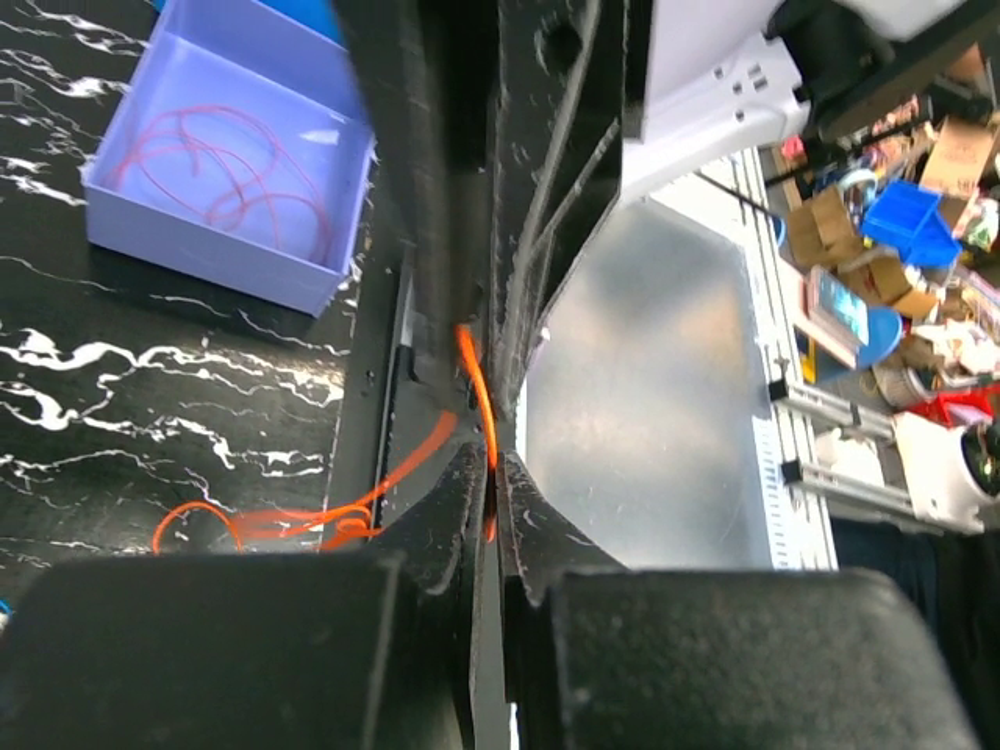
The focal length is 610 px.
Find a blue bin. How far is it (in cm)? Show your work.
Location: (903, 219)
Edges: (877, 198), (959, 253)
Size in pixels = √((959 − 877)² + (253 − 198)²) = 99 px
Real size ≈ 39.5 cm
Depth = focal length × real size / size in pixels = 610 × 39.5 / 99 = 243.4 cm
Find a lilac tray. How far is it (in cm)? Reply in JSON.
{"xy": [224, 61], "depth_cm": 53.0}
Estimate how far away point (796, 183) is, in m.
2.683
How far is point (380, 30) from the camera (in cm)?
11.8
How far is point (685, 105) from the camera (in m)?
0.414
